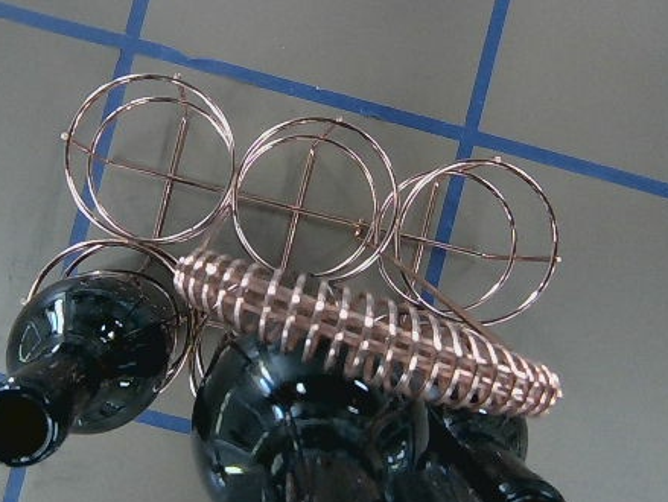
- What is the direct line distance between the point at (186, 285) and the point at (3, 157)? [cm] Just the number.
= 35.6
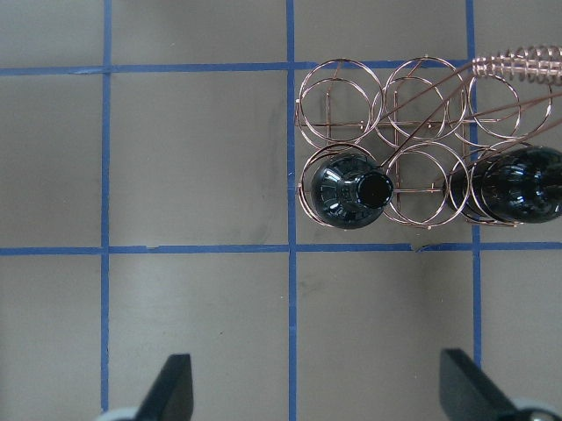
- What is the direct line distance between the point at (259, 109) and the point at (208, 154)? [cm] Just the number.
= 9.0
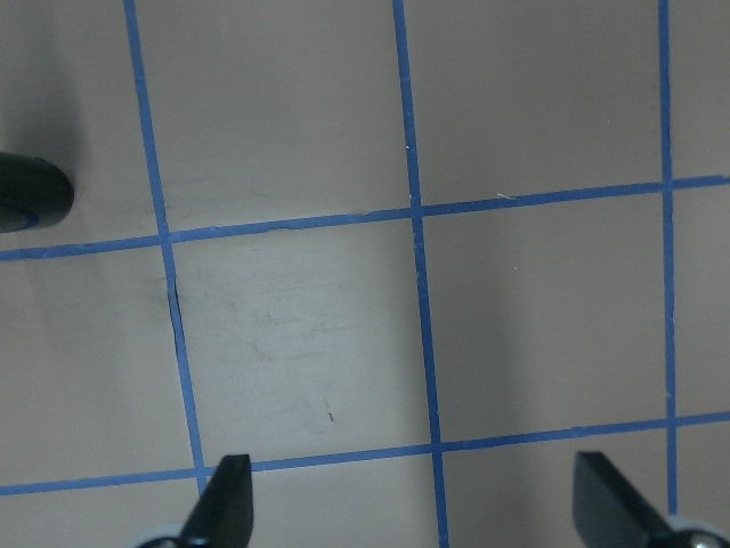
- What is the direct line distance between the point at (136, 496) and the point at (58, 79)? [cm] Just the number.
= 41.2
